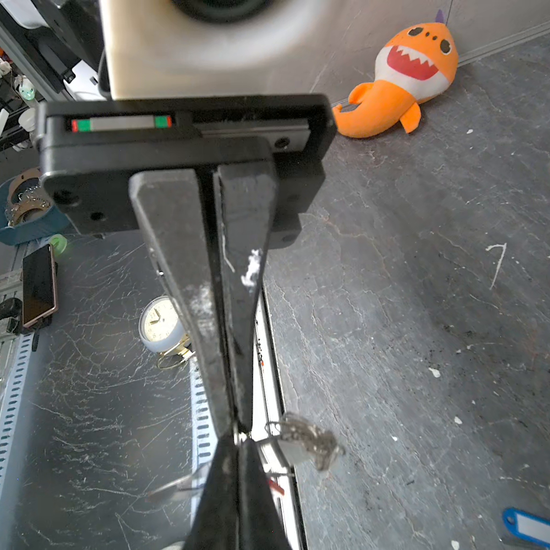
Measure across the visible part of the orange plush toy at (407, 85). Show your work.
True span ~ 10.9 cm
Edges: (376, 60), (426, 101)
Span in the image = sqrt((426 - 376)**2 + (101 - 60)**2) = 65 px
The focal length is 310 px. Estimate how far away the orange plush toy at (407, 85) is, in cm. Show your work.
Depth = focal length * true span / span in the image = 310 * 10.9 / 65 = 52.0 cm
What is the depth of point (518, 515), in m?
0.306
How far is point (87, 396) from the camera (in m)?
0.513
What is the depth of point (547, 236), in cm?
40.4
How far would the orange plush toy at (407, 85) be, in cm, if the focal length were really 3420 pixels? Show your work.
Depth = focal length * true span / span in the image = 3420 * 10.9 / 65 = 573.5 cm
